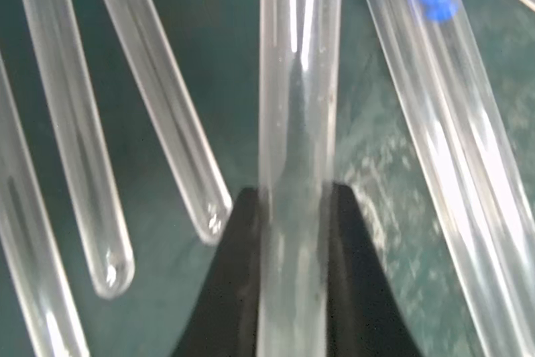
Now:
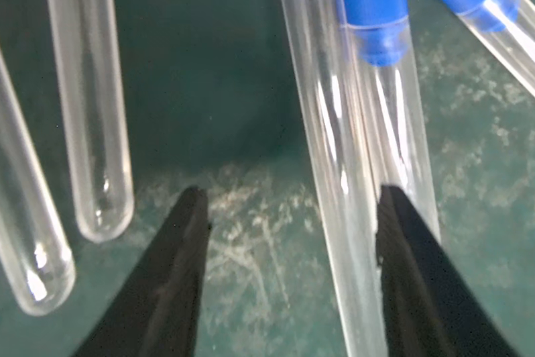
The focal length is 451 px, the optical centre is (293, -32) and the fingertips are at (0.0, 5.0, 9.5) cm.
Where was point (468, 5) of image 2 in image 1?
out of view
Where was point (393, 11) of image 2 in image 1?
out of view
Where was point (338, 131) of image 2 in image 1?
[417, 79]
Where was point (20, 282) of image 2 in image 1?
[199, 220]
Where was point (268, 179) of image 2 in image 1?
[370, 126]
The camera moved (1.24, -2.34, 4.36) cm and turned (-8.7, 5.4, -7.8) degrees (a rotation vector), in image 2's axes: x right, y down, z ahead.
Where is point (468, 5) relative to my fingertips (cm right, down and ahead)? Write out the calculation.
Match in image 1: out of view, so can't triangulate
Estimated depth ~ 11.0 cm
Right of the camera = (x - centre x) * depth / focal length = (468 - 293) * 11.0 / 451 = 4.3 cm
Down from the camera = (y - centre y) * depth / focal length = (5 - (-32)) * 11.0 / 451 = 0.9 cm
Offset = (right, down, depth) - fingertips = (4.3, 0.9, 11.0) - (0.0, 5.0, 9.5) = (4.3, -4.1, 1.5) cm
Would the fingertips close on that exact spot? no
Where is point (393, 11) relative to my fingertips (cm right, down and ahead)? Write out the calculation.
Match in image 1: out of view, so can't triangulate
Estimated depth ~ 10.7 cm
Right of the camera = (x - centre x) * depth / focal length = (393 - 293) * 10.7 / 451 = 2.4 cm
Down from the camera = (y - centre y) * depth / focal length = (11 - (-32)) * 10.7 / 451 = 1.0 cm
Offset = (right, down, depth) - fingertips = (2.4, 1.0, 10.7) - (0.0, 5.0, 9.5) = (2.4, -4.0, 1.2) cm
Would the fingertips close on that exact spot? no
